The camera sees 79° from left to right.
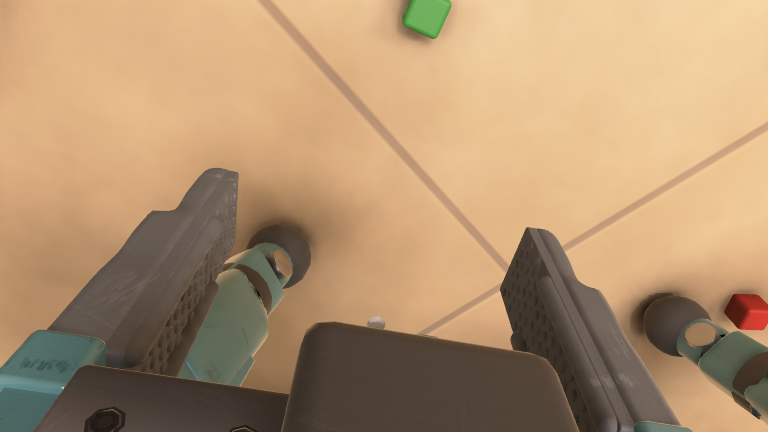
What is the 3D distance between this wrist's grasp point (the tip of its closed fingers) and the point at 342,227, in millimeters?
196

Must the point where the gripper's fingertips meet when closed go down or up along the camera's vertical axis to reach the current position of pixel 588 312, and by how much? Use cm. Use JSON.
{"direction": "down", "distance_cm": 1.9}

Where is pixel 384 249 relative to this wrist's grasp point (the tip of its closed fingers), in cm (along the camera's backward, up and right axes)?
(-20.4, -2.0, 0.2)

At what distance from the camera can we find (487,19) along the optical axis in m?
0.276

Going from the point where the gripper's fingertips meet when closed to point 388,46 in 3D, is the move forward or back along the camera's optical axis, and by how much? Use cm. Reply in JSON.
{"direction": "forward", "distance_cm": 12.7}

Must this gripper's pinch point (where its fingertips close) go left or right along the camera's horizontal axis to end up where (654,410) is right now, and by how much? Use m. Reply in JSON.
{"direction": "right", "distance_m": 0.058}

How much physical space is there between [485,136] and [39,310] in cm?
39.5

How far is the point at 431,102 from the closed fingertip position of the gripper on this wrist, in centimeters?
16.8

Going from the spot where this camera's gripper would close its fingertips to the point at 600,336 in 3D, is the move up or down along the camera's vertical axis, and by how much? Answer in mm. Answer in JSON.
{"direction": "down", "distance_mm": 23}

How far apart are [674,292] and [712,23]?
0.688 ft

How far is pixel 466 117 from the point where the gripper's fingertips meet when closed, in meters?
0.174

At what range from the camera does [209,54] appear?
0.945 feet

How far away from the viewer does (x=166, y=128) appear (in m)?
0.313

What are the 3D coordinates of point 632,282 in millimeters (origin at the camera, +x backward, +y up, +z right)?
(-376, -54, 201)

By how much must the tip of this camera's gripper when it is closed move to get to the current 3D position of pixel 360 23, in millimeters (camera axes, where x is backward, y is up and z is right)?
(-120, 121, -12)

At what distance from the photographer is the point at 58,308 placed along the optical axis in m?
0.396

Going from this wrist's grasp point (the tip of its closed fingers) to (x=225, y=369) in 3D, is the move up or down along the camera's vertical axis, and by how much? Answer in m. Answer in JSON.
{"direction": "down", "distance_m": 0.058}

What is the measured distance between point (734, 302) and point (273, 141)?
0.384m

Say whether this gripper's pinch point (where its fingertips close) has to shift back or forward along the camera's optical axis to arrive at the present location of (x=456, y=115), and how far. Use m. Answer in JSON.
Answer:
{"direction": "forward", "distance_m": 0.148}

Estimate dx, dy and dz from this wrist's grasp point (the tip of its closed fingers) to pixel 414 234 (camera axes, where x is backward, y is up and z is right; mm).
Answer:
(-196, -8, 25)
